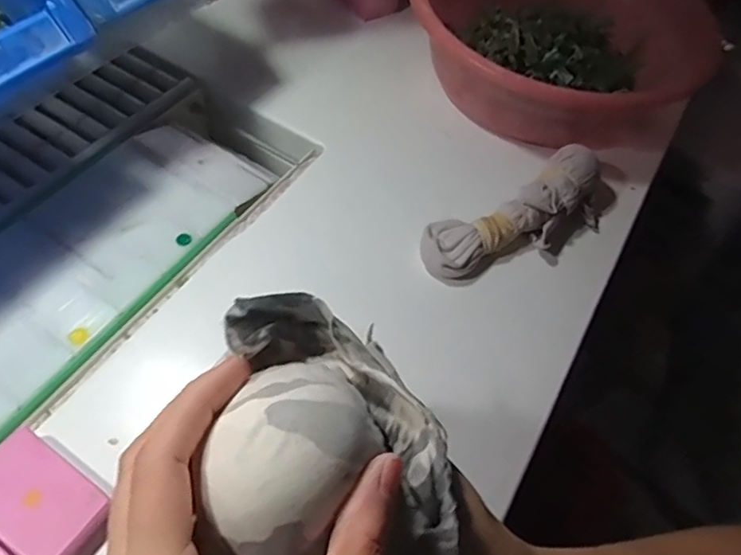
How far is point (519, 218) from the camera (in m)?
0.429
